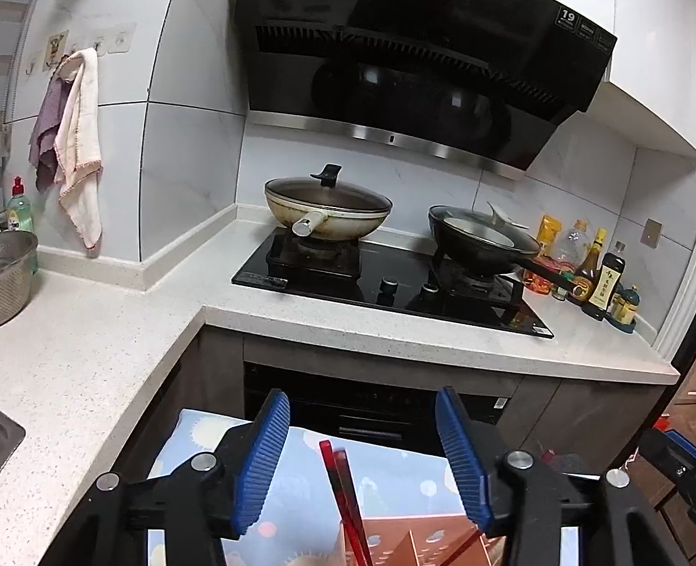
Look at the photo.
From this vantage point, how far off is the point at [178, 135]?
24 inches
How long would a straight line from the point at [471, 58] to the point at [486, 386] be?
29 inches
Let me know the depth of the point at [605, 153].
39 inches
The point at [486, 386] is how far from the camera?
27 inches
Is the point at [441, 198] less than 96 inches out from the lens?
yes
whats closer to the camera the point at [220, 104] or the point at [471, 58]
the point at [471, 58]
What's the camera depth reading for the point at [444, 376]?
26 inches
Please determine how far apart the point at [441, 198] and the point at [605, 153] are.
28 inches
